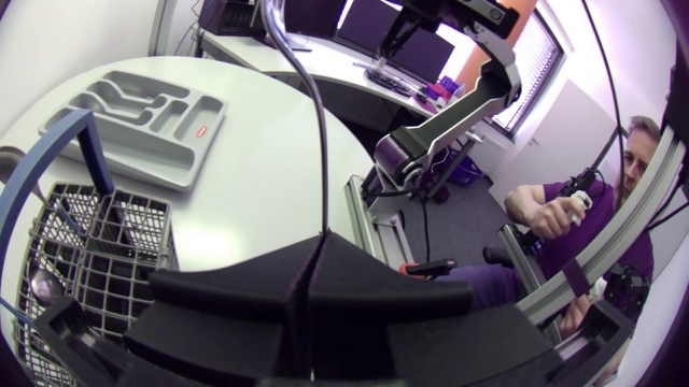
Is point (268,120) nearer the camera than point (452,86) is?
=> yes
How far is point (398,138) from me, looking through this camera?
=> 0.37 m
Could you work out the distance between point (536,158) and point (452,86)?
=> 1.65 m
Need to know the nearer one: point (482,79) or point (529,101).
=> point (482,79)
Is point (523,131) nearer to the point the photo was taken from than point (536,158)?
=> no
